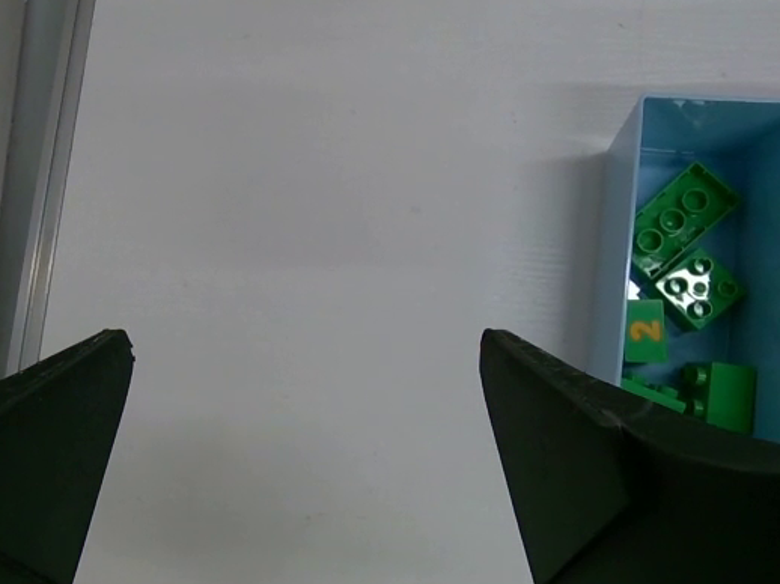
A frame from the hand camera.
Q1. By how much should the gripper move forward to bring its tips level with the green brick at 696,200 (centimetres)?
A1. That'd be 15.0 cm.

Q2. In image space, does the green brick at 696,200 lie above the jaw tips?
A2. Yes.

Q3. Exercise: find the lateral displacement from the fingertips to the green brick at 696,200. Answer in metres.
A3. Close to 0.209 m to the right.

